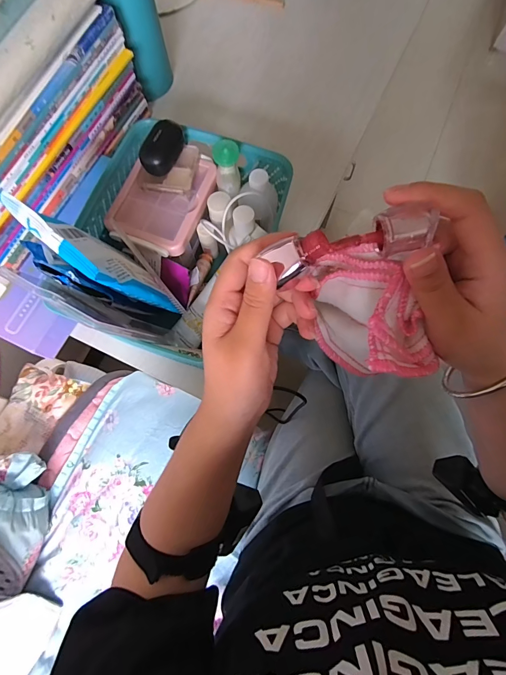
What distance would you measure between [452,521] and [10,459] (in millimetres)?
630

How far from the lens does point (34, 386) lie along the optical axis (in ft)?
1.997

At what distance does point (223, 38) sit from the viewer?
21.90 inches

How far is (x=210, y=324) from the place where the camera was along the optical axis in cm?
21.6

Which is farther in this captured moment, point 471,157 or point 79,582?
point 471,157

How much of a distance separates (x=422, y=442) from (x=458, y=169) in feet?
5.738

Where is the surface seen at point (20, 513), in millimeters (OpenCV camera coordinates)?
(-343, 259, 509)

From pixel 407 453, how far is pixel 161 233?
0.419 metres

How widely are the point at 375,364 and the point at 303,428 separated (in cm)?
38.3

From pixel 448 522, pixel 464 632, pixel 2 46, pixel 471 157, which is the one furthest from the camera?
pixel 471 157

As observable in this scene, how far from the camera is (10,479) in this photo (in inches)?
20.92

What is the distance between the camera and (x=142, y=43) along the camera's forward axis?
1.479 ft

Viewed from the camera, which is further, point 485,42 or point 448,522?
point 485,42

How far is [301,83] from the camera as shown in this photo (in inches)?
20.60

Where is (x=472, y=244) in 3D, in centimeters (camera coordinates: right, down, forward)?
(11.3, -4.8, 17.8)

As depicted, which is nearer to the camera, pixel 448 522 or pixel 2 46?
pixel 2 46

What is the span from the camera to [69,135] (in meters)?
0.393

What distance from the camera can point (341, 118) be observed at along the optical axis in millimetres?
510

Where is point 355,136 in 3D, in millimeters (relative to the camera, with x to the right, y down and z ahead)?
(149, -293, 504)

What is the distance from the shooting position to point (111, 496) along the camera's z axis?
546mm

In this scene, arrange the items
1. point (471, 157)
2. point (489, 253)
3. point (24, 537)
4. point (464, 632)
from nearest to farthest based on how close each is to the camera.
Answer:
point (489, 253) → point (464, 632) → point (24, 537) → point (471, 157)

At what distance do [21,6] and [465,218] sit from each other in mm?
431

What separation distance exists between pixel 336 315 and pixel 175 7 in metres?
0.649
